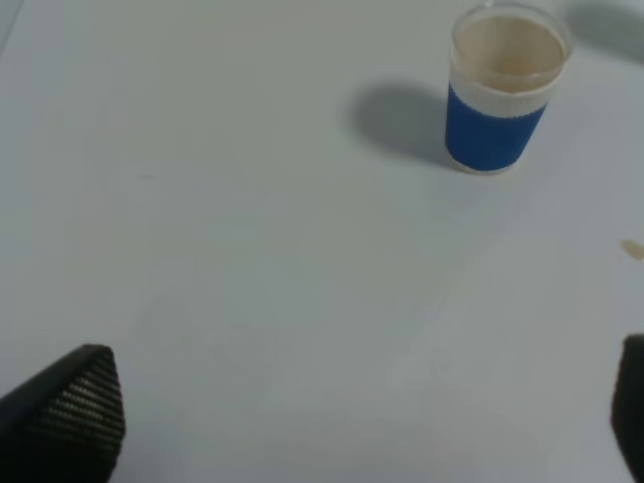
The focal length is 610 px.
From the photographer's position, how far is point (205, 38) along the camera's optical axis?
0.523 meters

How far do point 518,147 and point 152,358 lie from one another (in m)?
0.271

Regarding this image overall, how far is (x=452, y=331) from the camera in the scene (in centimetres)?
35.5

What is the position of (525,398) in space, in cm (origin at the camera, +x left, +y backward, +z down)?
(-10.8, -32.7, 8.5)

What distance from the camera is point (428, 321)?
35.9 centimetres

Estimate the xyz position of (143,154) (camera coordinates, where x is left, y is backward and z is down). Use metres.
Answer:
(0.130, -0.451, -0.061)

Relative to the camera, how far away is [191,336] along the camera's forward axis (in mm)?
357

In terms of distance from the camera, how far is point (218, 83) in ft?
1.616

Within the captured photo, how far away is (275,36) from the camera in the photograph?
522 millimetres

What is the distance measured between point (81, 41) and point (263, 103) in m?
0.177

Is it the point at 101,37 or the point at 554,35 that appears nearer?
the point at 554,35

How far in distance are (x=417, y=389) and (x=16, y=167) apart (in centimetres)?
32.4

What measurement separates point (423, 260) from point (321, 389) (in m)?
0.109

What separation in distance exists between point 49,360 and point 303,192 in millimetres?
190

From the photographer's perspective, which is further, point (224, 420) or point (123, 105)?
point (123, 105)

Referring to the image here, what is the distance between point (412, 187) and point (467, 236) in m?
0.055

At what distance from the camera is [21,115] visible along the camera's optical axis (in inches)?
18.86

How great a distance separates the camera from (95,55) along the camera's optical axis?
0.516m

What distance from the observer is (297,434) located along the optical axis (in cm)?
31.9

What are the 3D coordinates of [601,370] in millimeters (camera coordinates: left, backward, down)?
(-152, -336, 72)
